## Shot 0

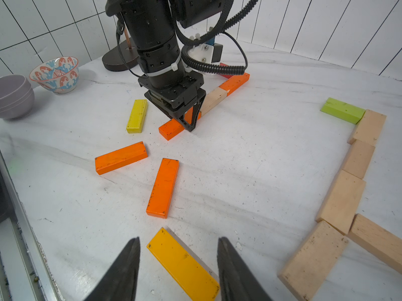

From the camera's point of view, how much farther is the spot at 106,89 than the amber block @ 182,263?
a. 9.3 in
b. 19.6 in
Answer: a
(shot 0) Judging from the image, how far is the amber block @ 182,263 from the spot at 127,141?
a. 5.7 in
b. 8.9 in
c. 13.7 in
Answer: b
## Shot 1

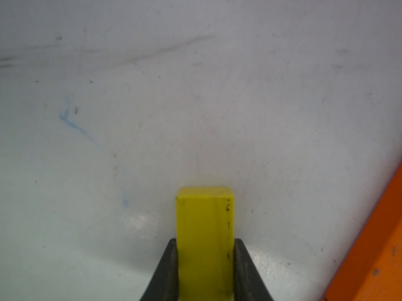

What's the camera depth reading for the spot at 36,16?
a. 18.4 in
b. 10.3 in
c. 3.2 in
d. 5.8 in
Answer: c
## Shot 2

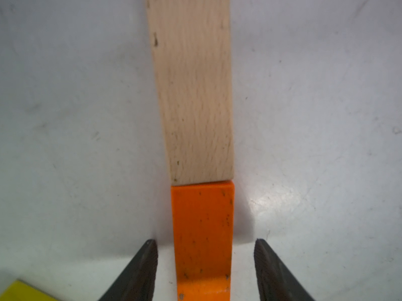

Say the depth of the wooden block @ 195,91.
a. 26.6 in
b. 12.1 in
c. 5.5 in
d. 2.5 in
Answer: d
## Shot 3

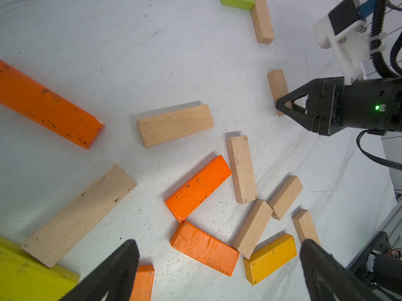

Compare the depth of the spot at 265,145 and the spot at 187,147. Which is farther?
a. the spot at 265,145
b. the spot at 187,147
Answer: a
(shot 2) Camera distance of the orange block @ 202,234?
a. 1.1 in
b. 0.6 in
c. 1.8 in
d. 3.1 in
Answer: d
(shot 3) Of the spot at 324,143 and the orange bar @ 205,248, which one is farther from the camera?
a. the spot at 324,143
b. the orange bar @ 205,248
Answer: a
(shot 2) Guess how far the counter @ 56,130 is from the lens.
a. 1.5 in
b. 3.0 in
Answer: b
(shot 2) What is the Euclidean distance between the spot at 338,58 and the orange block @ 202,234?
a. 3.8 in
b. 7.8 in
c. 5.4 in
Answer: a
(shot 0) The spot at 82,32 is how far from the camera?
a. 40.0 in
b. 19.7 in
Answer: b
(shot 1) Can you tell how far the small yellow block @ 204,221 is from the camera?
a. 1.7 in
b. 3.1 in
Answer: b
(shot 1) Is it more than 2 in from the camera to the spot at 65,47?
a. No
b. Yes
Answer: b
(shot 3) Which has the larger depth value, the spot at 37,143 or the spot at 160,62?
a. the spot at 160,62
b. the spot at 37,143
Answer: a
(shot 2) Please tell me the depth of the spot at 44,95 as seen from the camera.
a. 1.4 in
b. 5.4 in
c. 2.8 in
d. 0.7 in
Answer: c
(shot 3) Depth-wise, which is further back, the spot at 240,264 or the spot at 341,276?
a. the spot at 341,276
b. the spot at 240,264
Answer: b
